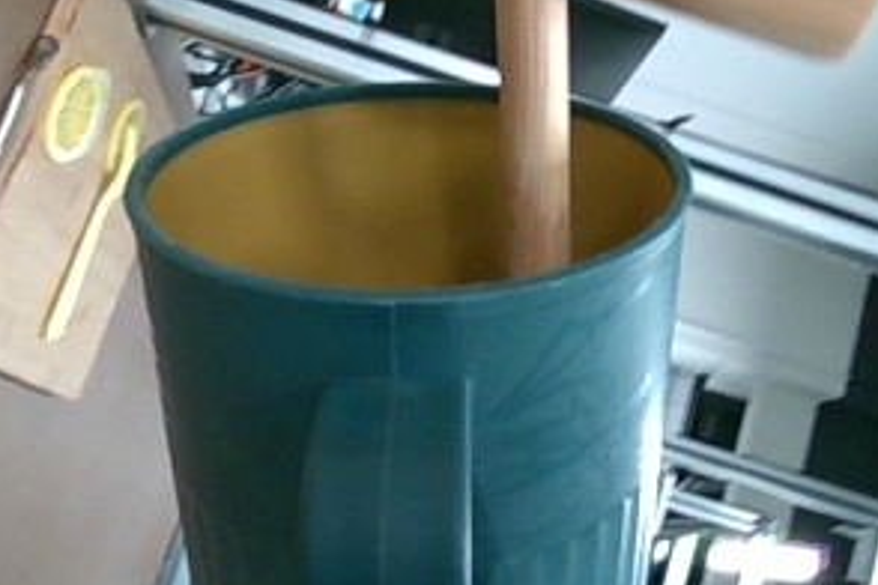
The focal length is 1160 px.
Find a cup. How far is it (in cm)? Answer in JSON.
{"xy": [416, 431], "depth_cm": 12.9}
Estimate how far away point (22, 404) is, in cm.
83.5
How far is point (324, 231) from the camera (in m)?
0.20
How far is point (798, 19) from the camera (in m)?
0.14
